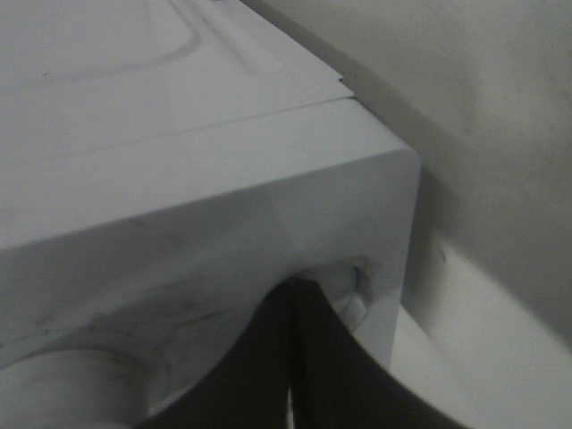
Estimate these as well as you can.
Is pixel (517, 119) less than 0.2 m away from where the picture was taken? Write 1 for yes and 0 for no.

1

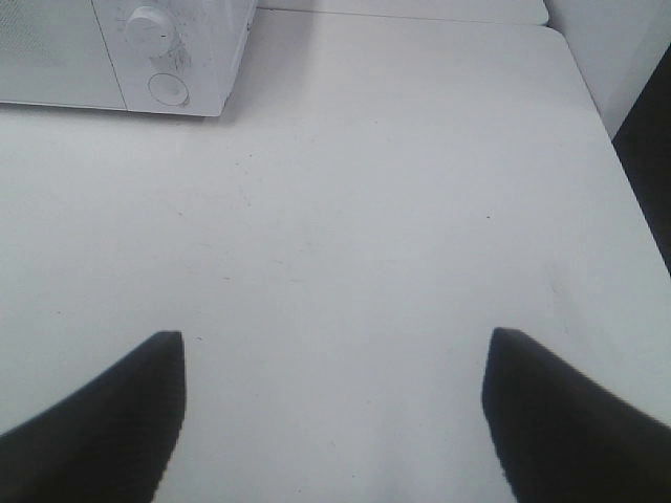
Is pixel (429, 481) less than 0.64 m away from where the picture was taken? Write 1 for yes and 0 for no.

1

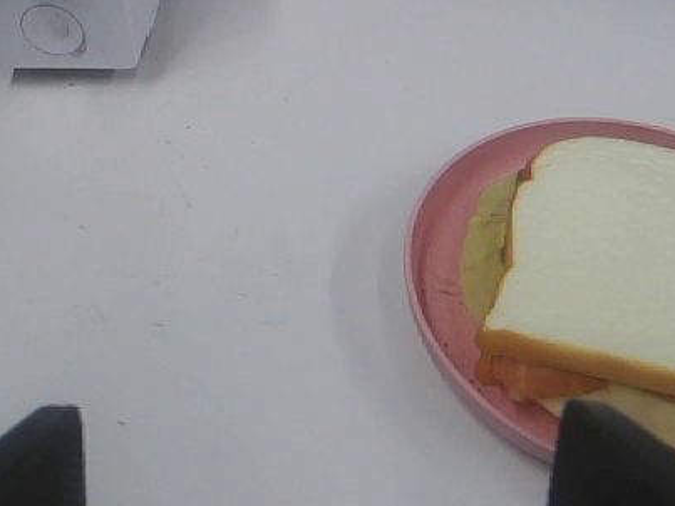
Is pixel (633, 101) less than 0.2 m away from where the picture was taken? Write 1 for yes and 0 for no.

0

